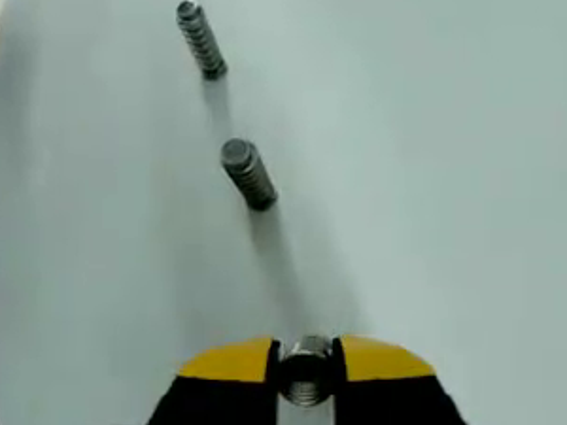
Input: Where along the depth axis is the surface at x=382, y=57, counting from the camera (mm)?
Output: approximately 223 mm
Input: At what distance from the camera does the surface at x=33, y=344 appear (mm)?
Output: approximately 200 mm
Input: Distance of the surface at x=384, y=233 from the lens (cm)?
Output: approximately 19.5 cm
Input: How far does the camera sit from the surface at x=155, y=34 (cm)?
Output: approximately 25.1 cm
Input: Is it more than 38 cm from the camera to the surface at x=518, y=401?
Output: nope
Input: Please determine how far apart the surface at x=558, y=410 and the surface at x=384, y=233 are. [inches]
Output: approximately 5.6 in
